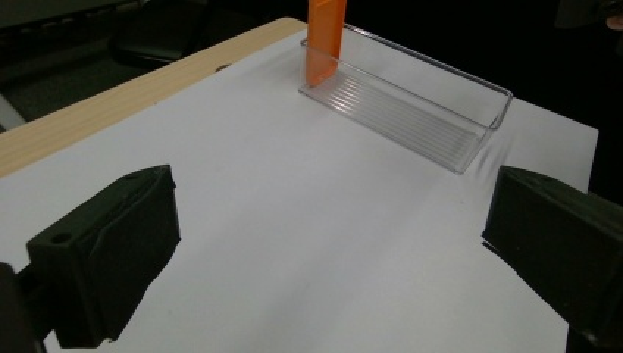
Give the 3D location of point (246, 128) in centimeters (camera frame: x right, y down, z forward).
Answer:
(-8.2, -6.0, 40.1)

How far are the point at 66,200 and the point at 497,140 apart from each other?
519mm

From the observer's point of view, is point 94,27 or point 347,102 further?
point 94,27

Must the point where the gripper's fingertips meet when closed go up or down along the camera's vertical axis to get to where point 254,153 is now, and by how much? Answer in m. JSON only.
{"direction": "up", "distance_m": 0.029}

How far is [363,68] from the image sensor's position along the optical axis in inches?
19.32

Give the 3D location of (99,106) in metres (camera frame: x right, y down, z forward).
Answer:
(-0.289, -0.095, 0.431)

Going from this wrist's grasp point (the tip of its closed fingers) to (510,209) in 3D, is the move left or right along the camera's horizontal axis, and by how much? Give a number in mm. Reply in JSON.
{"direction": "right", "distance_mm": 42}

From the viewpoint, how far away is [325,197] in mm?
344

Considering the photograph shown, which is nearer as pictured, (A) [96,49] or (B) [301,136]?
(B) [301,136]

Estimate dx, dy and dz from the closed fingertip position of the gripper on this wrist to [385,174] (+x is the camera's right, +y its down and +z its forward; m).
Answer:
(0.078, -0.005, 0.265)

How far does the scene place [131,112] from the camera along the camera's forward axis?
1.410 ft

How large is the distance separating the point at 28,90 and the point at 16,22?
0.877 feet

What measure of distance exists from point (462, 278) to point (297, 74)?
361 mm

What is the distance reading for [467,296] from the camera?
0.940ft

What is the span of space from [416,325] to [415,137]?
0.795 ft

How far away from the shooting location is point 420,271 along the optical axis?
29.8cm

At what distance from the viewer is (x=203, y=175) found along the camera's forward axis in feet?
1.130

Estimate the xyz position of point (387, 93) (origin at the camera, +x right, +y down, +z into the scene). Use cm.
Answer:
(11.5, -12.7, 48.5)

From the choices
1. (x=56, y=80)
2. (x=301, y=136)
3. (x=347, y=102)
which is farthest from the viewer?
(x=56, y=80)

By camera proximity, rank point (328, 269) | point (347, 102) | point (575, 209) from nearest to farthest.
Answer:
point (575, 209) → point (328, 269) → point (347, 102)

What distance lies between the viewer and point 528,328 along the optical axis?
0.272 meters

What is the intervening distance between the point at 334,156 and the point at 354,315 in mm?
185

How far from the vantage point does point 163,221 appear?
8.2 cm

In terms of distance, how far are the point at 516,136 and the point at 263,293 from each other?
0.412 metres

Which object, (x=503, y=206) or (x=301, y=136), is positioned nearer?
(x=503, y=206)

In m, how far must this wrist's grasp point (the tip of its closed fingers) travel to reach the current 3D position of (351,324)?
0.191

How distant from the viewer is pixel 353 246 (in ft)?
1.009
